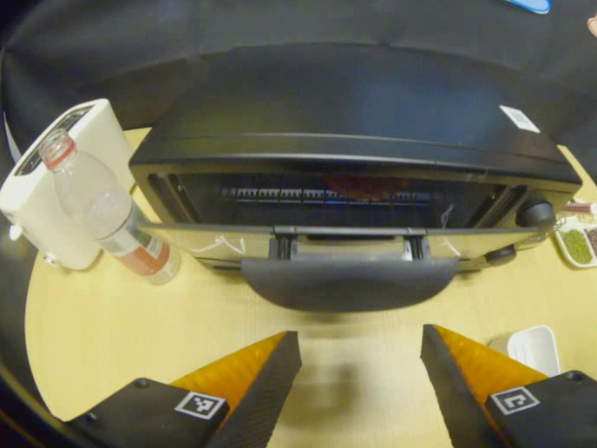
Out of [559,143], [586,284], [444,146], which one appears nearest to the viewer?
[444,146]

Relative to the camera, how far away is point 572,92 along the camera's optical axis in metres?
0.333

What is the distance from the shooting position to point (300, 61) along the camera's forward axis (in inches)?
10.09

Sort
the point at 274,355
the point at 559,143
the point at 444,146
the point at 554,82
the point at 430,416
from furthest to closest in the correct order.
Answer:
the point at 559,143 → the point at 554,82 → the point at 430,416 → the point at 444,146 → the point at 274,355

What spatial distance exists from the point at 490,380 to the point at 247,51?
43.1 centimetres

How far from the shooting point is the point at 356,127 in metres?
0.159

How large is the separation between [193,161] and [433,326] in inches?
6.65

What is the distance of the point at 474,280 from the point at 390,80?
269 millimetres

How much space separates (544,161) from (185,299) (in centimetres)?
36.4

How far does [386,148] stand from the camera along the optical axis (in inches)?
5.64

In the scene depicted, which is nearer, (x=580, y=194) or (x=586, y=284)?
(x=586, y=284)

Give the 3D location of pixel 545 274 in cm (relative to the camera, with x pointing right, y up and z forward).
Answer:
(32.6, -8.6, 26.0)

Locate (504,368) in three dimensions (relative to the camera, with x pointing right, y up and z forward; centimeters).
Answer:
(7.8, -7.0, 7.5)

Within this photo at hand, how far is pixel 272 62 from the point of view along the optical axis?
25.9 cm

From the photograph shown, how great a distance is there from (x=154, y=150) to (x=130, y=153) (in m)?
0.326

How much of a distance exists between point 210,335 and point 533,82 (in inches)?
29.48

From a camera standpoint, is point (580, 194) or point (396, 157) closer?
point (396, 157)

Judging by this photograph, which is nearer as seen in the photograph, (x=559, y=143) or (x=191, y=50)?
(x=191, y=50)

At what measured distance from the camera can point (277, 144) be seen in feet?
0.484

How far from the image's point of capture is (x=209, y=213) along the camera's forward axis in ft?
0.841

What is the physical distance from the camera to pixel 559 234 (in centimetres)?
27.8

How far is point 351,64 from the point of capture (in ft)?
0.821

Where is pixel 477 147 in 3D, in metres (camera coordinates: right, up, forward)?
(0.113, 0.056, 0.145)
